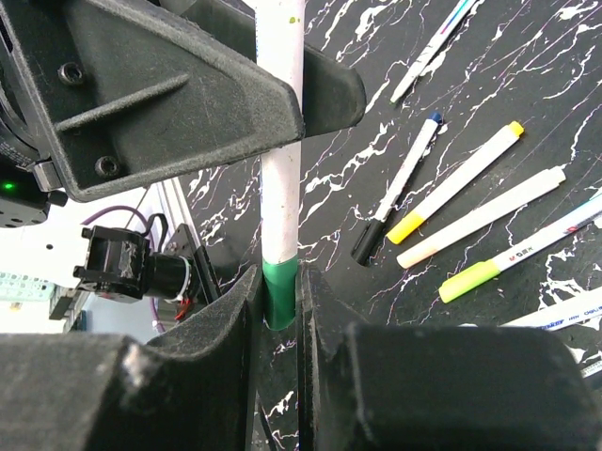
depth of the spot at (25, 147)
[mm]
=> Approximately 184 millimetres.
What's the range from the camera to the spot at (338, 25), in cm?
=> Approximately 44.1 centimetres.
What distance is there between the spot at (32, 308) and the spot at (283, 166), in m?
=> Approximately 1.170 metres.
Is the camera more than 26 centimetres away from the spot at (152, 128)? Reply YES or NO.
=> NO.
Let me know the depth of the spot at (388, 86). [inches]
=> Approximately 14.1 inches.
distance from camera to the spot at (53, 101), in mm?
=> Approximately 115 millimetres.
